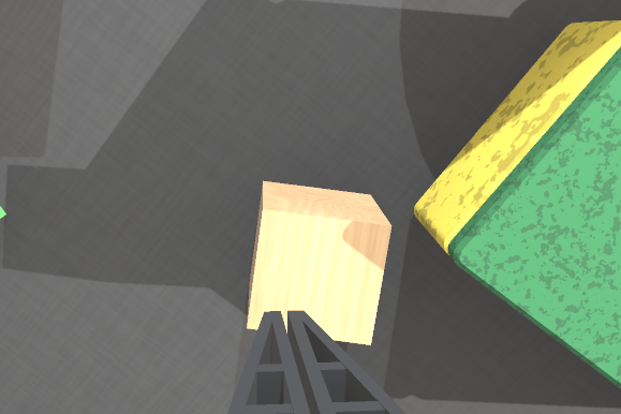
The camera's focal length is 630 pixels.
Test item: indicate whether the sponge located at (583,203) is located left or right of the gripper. Right
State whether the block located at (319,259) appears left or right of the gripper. Right
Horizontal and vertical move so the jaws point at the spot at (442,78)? 48 mm right and 35 mm up
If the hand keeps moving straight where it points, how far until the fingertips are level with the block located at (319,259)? About 42 mm
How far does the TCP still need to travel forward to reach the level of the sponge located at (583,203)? About 29 mm
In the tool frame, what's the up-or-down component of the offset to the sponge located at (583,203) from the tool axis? 13 mm up
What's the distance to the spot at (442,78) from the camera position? About 164 mm
